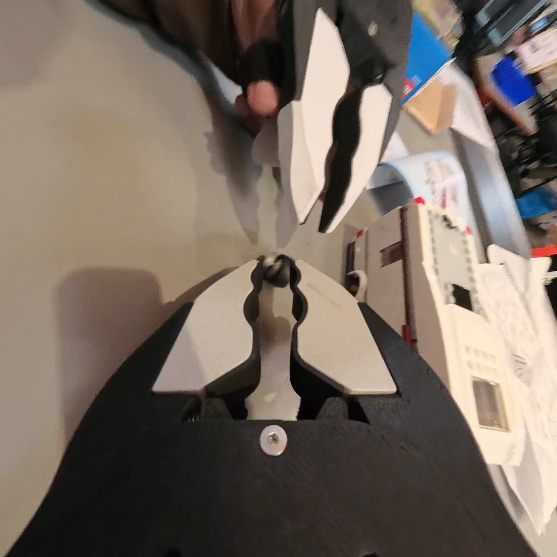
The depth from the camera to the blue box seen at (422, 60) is 32.9 centimetres.
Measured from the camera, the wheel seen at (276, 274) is 13.7 centimetres away.
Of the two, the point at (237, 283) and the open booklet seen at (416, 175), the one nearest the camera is the point at (237, 283).
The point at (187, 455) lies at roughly 4.7 centimetres from the camera.
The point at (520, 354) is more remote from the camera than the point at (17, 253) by 17.4 centimetres.
